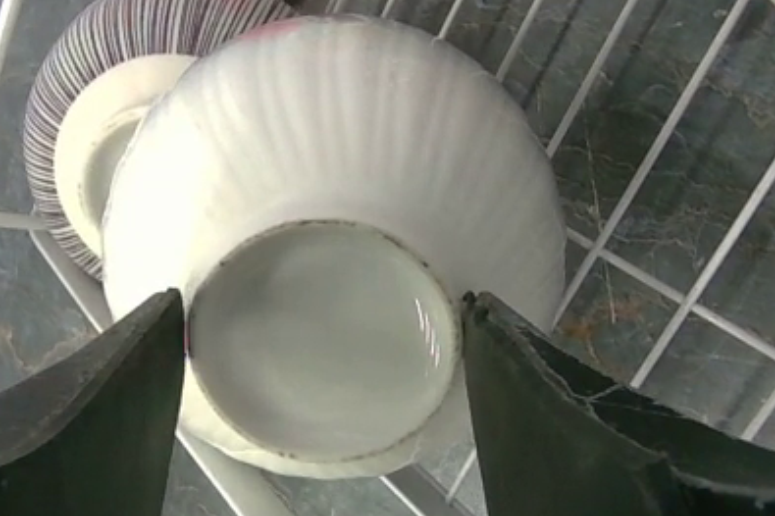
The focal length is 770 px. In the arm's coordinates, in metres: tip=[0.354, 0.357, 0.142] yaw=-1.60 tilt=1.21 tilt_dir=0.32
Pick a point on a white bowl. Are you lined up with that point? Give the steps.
White bowl: at (334, 179)
Spot straight below the gripper: (321, 316)
Error right in the picture ≈ 0.005 m
Error up in the picture ≈ 0.026 m
Picture right, in the arm's axes = (cos(yaw), sin(yaw)) = (cos(-1.60), sin(-1.60)) = (-0.029, -1.000)
Picture up, in the arm's axes = (-sin(yaw), cos(yaw)) = (1.000, -0.029)
Move = error right × picture right + error up × picture up = 0.005 × (-0.029, -1.000) + 0.026 × (1.000, -0.029) = (0.026, -0.006) m
Target = tip + move = (0.354, 0.357) + (0.026, -0.006) = (0.380, 0.351) m
Length of the move = √(0.026² + (-0.006)²) = 0.027 m
Lined up (within 0.02 m)? 0.027 ≥ 0.02, so no
